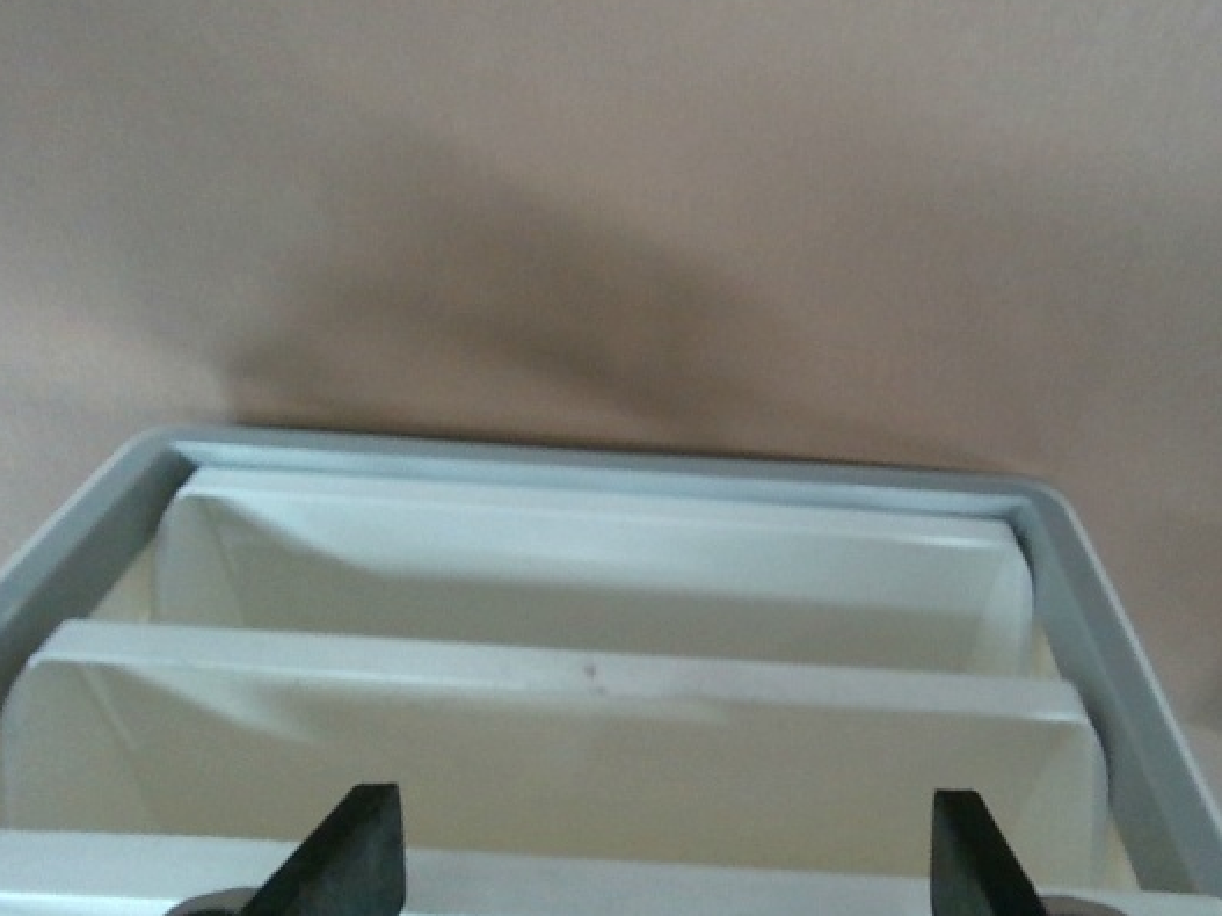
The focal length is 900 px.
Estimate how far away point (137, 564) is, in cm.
24.5
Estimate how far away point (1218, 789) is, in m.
0.377
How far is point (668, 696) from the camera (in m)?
0.214
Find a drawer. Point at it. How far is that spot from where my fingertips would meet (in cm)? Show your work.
Where the fingertips would meet: pixel (667, 839), depth: about 16.4 cm
Drawer: pixel (601, 699), depth: about 21.4 cm
Forward = object depth - fingertip depth = 21.4 - 16.4 = 5.0 cm
Right of the fingertips: about -1.9 cm
Down from the fingertips: about -1.5 cm
Distance = sqrt(forward^2 + right^2 + down^2) = sqrt(5.0^2 + (-1.9)^2 + (-1.5)^2) = 5.6 cm
